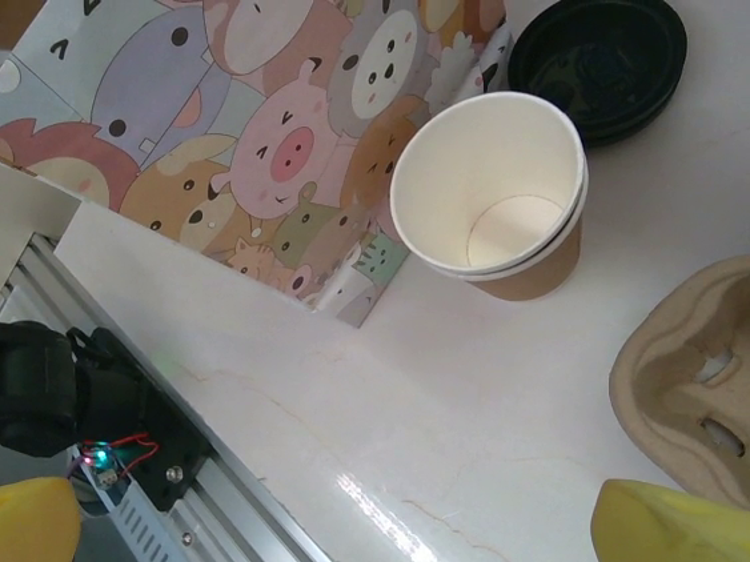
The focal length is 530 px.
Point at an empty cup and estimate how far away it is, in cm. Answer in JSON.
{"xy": [490, 187], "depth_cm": 30.4}
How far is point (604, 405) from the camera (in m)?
0.28
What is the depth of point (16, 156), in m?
0.16
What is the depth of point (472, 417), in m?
0.32
